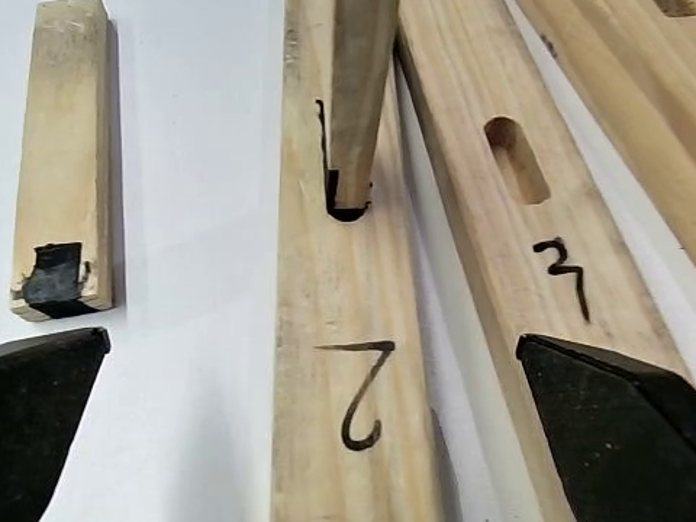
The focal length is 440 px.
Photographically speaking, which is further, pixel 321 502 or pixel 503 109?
pixel 503 109

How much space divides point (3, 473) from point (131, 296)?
0.08 meters

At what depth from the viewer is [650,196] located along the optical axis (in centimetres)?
15.6

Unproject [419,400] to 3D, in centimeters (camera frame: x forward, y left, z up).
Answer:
(10.3, -1.7, -3.3)

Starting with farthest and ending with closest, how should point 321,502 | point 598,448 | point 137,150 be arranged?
point 137,150
point 321,502
point 598,448

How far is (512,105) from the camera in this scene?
0.15 metres

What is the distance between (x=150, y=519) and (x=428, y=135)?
0.14 m

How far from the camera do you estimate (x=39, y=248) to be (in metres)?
0.13

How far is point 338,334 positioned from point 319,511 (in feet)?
0.13

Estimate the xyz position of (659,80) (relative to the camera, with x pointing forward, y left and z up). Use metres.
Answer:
(0.147, -0.095, 0.055)

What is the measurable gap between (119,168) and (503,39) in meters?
0.14

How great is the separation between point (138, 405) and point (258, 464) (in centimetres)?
3.8

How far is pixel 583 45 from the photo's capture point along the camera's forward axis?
16.8 centimetres

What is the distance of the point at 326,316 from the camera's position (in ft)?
0.37

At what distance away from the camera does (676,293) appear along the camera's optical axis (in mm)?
140

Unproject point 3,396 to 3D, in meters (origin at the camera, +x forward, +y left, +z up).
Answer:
(0.061, 0.051, -0.020)

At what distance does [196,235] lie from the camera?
0.14 m

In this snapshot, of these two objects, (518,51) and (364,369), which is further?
(518,51)

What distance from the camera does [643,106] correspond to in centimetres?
15.2

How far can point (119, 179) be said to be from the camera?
15.4 cm

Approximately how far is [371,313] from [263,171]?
7.5 centimetres

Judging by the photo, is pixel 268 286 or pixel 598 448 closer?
pixel 598 448

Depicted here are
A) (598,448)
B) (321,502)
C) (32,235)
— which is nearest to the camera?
(598,448)
